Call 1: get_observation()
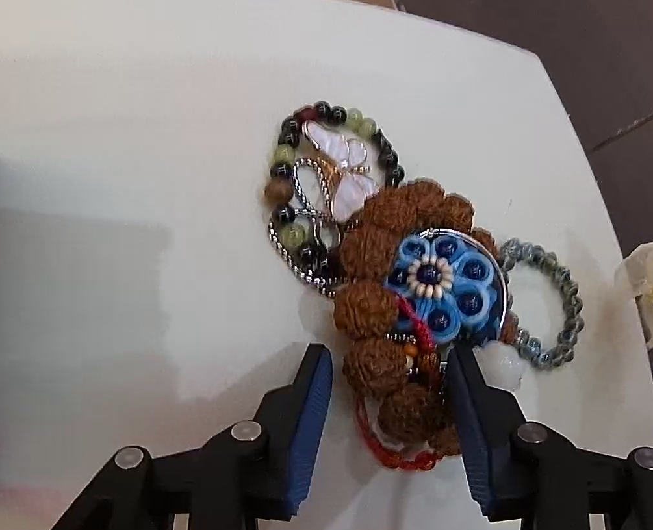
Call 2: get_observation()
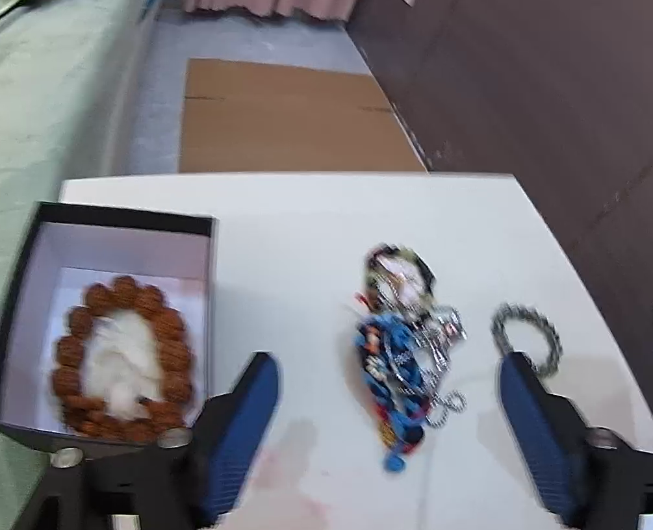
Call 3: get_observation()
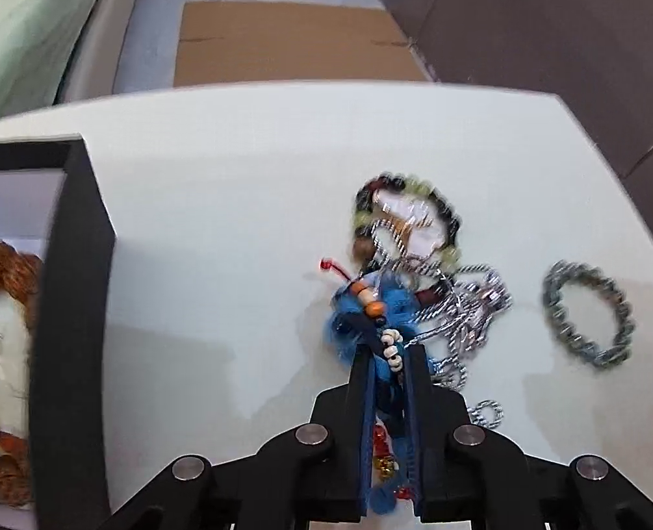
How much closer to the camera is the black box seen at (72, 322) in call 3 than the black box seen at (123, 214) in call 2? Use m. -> 0.09 m
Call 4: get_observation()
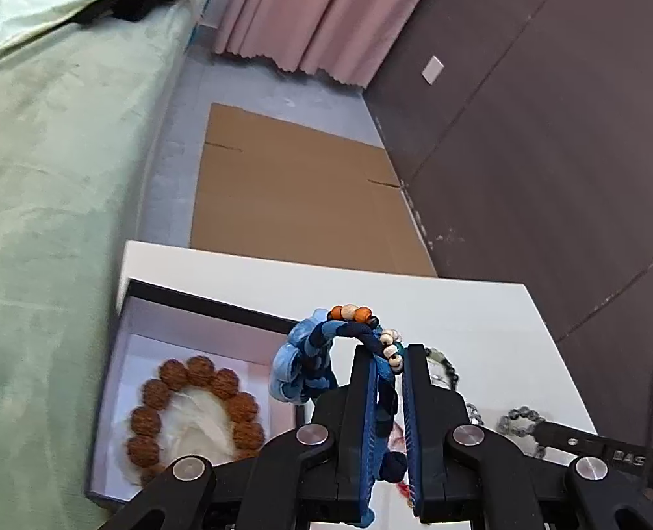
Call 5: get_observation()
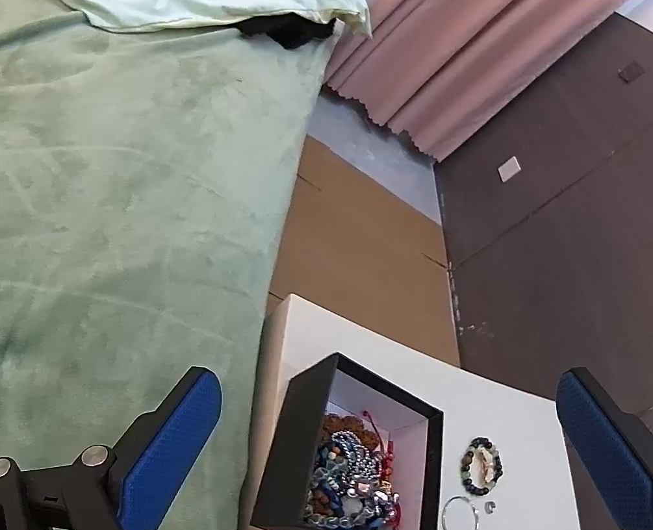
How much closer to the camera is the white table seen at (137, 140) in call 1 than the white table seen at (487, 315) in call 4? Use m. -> 0.28 m
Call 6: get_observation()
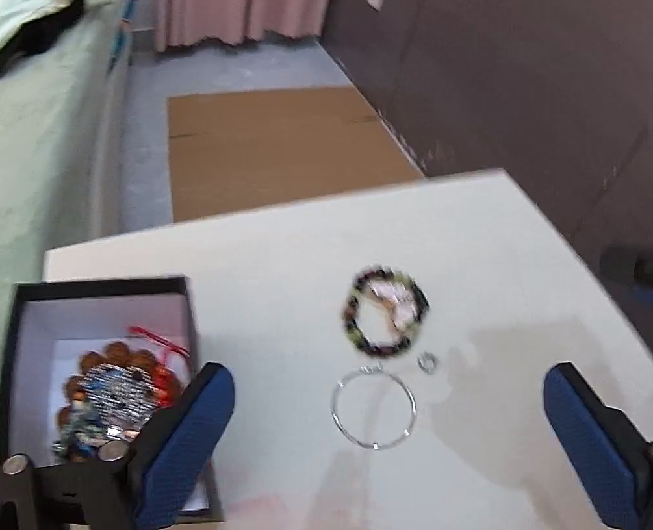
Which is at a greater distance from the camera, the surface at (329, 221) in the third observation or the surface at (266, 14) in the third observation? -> the surface at (266, 14) in the third observation
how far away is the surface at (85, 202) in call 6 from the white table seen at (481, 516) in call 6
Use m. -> roughly 0.51 m
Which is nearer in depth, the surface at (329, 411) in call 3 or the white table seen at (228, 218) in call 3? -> the surface at (329, 411) in call 3
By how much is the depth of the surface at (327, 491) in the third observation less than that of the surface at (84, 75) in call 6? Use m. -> 0.40 m
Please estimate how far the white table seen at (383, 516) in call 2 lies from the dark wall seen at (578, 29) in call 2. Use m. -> roughly 0.89 m
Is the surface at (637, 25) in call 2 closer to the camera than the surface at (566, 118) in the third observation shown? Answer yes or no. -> no
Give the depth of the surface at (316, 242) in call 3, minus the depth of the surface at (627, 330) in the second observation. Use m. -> -0.40 m
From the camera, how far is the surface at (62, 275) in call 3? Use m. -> roughly 0.10 m
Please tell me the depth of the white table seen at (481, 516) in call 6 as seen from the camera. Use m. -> roughly 0.19 m
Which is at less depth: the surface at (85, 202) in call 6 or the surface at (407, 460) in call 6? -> the surface at (407, 460) in call 6
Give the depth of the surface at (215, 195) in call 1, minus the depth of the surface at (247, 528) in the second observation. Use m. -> -0.04 m
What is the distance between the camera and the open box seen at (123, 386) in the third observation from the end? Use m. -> roughly 0.21 m
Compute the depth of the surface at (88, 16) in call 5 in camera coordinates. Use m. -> roughly 0.34 m
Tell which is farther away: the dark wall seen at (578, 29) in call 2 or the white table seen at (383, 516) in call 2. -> the dark wall
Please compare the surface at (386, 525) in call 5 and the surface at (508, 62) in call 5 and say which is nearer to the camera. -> the surface at (386, 525) in call 5
